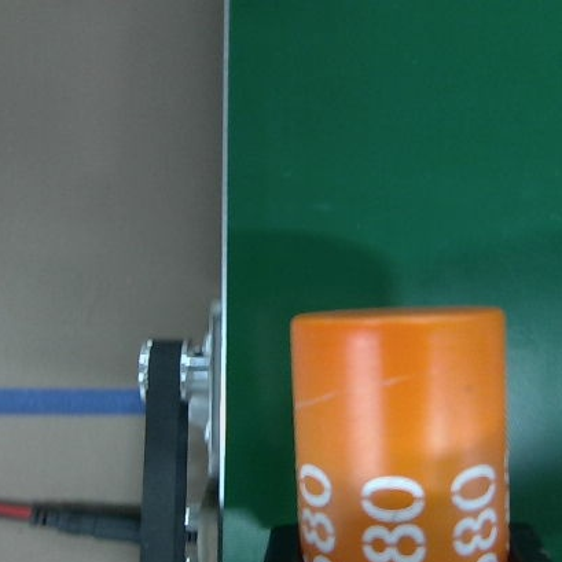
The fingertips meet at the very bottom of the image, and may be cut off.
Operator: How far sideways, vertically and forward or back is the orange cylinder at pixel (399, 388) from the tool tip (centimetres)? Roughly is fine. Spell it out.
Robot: Zero centimetres left, five centimetres up, five centimetres back.
